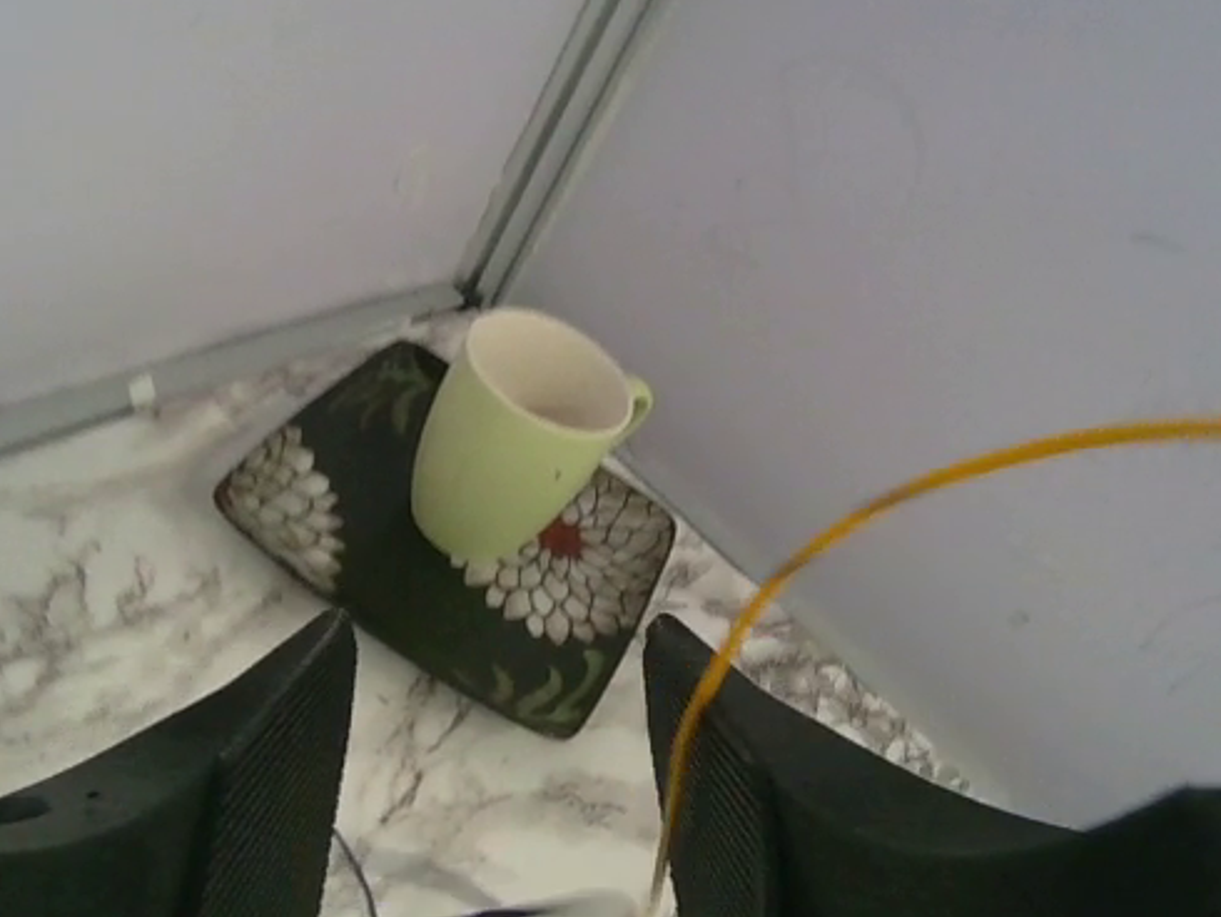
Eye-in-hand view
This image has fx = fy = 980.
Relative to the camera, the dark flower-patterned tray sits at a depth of 470 millimeters.
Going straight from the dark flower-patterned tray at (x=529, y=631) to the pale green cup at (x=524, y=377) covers 121 millimeters.
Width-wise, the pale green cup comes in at 77 millimeters.
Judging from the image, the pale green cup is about 121 millimeters long.
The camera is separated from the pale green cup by 463 millimeters.
